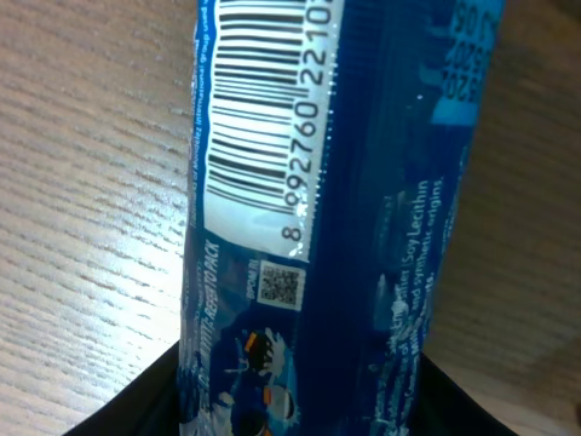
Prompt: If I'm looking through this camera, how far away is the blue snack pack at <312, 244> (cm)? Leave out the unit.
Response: 5.5

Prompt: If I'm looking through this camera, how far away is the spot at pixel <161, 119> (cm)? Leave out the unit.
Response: 8.8

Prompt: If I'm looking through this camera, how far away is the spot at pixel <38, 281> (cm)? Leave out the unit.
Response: 9.9

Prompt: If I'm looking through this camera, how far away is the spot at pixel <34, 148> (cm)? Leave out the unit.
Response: 9.0

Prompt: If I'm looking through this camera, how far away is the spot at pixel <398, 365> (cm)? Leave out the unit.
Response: 6.2

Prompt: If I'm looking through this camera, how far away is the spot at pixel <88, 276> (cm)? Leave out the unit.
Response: 9.8

